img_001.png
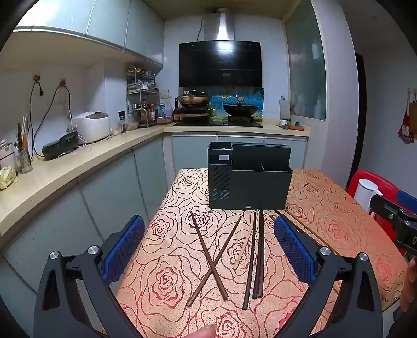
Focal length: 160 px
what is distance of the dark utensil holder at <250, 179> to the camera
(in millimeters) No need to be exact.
376
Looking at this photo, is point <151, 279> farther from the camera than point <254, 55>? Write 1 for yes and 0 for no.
0
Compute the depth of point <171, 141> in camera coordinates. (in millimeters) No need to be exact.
1290
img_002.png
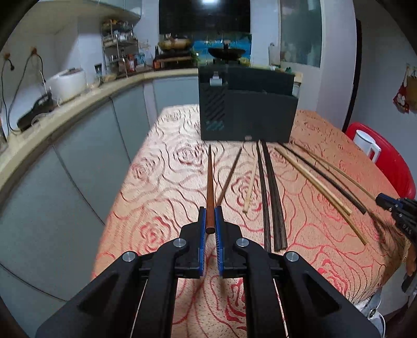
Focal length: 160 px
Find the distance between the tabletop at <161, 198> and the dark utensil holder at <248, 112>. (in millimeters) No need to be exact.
232
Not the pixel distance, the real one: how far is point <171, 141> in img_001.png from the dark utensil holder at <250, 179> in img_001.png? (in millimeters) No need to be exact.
1032
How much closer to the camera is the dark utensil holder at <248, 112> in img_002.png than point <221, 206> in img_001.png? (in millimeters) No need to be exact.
109
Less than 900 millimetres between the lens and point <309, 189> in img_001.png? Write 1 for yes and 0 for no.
1
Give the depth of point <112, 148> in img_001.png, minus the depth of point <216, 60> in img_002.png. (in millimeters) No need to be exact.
-509
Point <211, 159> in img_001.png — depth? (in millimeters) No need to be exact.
376
